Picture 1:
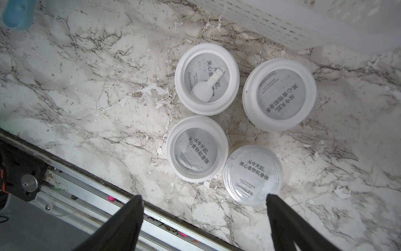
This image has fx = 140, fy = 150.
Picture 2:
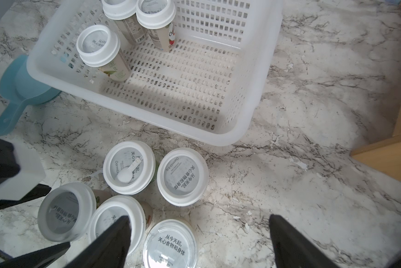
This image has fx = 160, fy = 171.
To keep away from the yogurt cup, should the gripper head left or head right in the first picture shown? left
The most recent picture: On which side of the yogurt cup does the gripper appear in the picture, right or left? right
